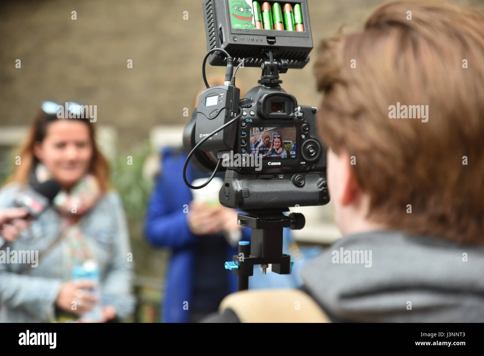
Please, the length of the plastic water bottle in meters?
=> Approx. 0.21 m
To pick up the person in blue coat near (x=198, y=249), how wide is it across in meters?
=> Approx. 0.46 m
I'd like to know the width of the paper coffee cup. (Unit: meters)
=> Approx. 0.10 m
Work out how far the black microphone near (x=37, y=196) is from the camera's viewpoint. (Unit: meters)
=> Approx. 2.27 m
